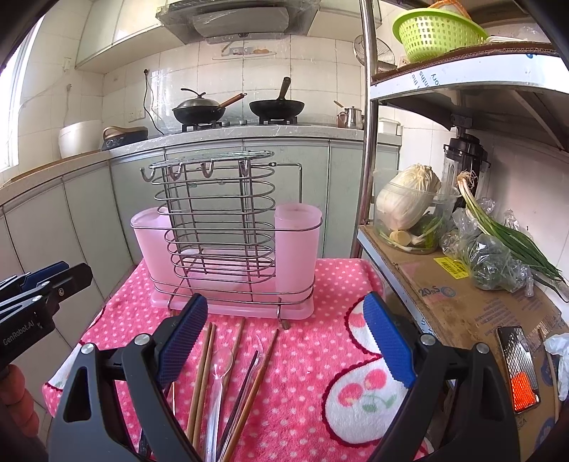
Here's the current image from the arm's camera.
the spot at column 427, row 123 or the pink polka-dot towel near column 313, row 355 in front = the pink polka-dot towel near column 313, row 355
sensor-to-spot at column 313, row 387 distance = 0.22 m
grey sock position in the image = not visible
the spot at column 381, row 267 camera range = 0.46 m
